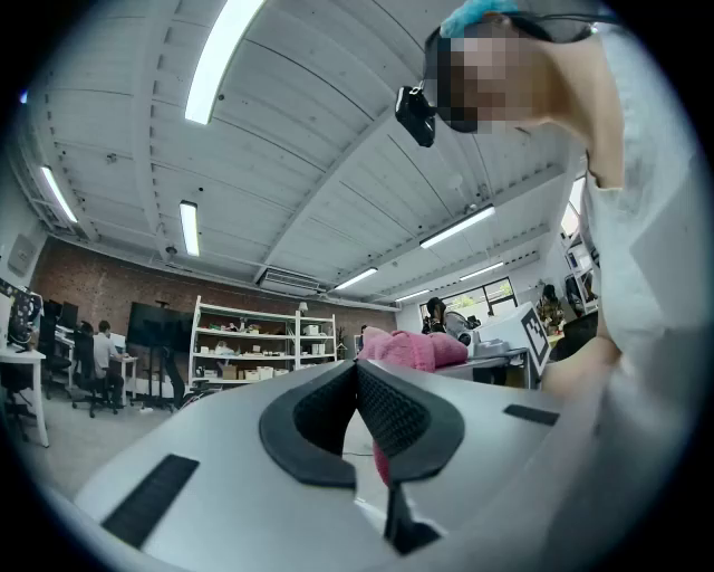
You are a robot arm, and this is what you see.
Judge whether the point at (278, 279) lies more than 4.7m away from the camera. no
Any idea how far the point at (278, 279) is from the point at (401, 228), in m? 2.80m
Please tell me the depth of the point at (457, 236) as seen from the camera. In m, please. 3.10m
Tell me how far into the scene the point at (402, 237) sits, measured from the camera. In m, please. 3.02m
If I'm looking through this camera, how far away is the point at (401, 228), in m? 2.77m
Distance of the point at (214, 212) from the lens, in m? 1.92m
